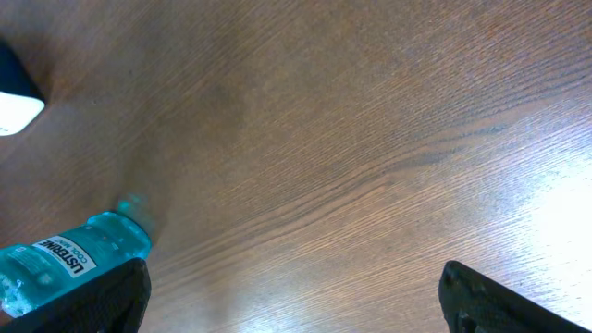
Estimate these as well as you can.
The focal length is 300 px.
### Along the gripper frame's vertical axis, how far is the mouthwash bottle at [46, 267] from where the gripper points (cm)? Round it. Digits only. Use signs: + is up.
-12

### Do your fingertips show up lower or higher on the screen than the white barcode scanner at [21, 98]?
Lower.

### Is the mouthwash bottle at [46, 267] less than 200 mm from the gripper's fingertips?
No.

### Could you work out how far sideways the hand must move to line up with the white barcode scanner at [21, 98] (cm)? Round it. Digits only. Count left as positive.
+31

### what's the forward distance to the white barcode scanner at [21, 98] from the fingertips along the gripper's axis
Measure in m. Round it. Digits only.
0.27

